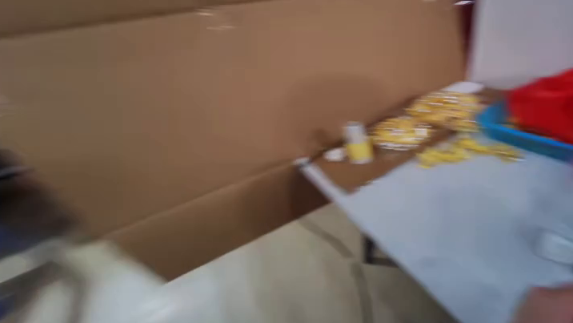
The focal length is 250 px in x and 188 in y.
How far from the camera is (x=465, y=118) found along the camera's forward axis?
431mm

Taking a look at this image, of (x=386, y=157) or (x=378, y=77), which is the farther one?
(x=378, y=77)

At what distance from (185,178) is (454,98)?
0.521m

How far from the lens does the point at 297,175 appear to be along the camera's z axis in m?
0.550

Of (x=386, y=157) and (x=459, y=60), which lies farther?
(x=459, y=60)

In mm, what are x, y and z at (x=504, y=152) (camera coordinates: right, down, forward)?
(375, -4, 366)

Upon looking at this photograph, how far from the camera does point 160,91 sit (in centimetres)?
46.0

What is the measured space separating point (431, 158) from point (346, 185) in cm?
16.7

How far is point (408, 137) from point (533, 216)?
0.256 metres

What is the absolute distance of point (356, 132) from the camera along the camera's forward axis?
0.453 metres

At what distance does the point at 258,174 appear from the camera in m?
0.543

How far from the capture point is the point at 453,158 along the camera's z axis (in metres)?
0.405

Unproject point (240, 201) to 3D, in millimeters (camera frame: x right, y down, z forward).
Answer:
(-73, 92, 580)

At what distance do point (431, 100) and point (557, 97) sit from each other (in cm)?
23.4

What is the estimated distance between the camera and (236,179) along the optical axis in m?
0.543

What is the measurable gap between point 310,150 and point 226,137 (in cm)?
14.8

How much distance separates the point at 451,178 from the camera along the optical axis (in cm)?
37.4

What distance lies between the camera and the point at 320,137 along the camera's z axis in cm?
53.8

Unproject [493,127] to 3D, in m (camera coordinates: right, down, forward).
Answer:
(0.393, -0.072, 0.402)

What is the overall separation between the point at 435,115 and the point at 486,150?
136 mm
